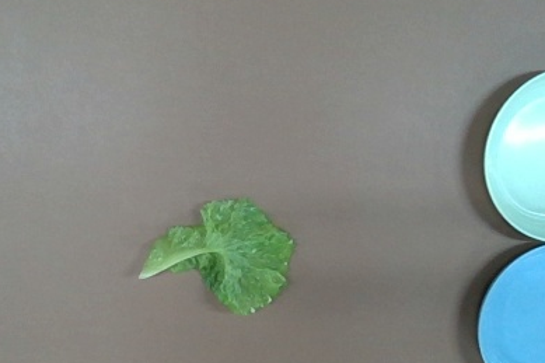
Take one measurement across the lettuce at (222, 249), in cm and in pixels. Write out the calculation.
Real size ≈ 14.2 cm
Opposite edges: (169, 229), (286, 273)
Size in pixels = sqrt((286 - 169)^2 + (273 - 229)^2) = 125 px
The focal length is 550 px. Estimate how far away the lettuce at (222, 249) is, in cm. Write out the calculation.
Distance = focal length * real size / size in pixels = 550 * 14.2 / 125 = 62.5 cm
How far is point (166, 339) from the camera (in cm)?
64.1
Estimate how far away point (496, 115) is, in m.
0.60
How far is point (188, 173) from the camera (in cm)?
61.2
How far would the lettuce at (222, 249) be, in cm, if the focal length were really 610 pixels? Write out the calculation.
Distance = focal length * real size / size in pixels = 610 * 14.2 / 125 = 69.3 cm
